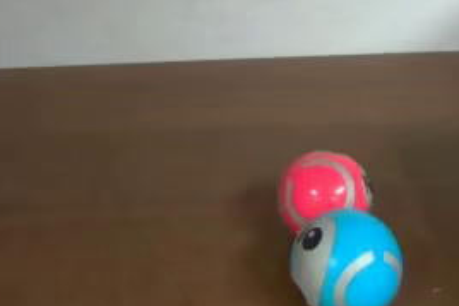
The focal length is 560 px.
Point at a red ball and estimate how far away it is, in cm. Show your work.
Position in the image: (326, 187)
Opposite edges: (280, 201), (364, 171)
Span in pixels = sqrt((364 - 280)^2 + (201 - 171)^2) = 89 px
Real span: about 5.4 cm
Depth = focal length * real span / span in pixels = 560 * 5.4 / 89 = 34.0 cm
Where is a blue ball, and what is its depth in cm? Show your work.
Position in the image: (348, 257)
Opposite edges: (300, 290), (395, 242)
Span in pixels = sqrt((395 - 300)^2 + (290 - 242)^2) = 106 px
Real span: about 5.4 cm
Depth = focal length * real span / span in pixels = 560 * 5.4 / 106 = 28.5 cm
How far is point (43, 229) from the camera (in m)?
0.38
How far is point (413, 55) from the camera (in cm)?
62.5
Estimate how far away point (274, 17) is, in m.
0.61
